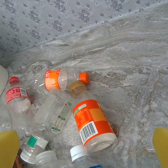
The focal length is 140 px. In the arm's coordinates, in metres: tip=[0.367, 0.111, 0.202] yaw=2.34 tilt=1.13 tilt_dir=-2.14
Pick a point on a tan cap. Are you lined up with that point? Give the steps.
Tan cap: at (77, 89)
Spot straight below the gripper: (134, 163)
Offset right in the picture ≈ -0.087 m
Offset up in the picture ≈ 0.151 m
Picture right, in the arm's axes = (cos(yaw), sin(yaw)) = (cos(2.34), sin(2.34)) = (-0.696, 0.718)
Picture up, in the arm's axes = (-sin(yaw), cos(yaw)) = (-0.718, -0.696)
Move = offset right * picture right + offset up * picture up = -0.087 * (-0.696, 0.718) + 0.151 * (-0.718, -0.696) = (-0.048, -0.168) m
Target = tip + move = (0.367, 0.111) + (-0.048, -0.168) = (0.319, -0.057) m
Length of the move = sqrt((-0.048)^2 + (-0.168)^2) = 0.175 m
Lined up (within 0.02 m)? 0.175 >= 0.02, so no
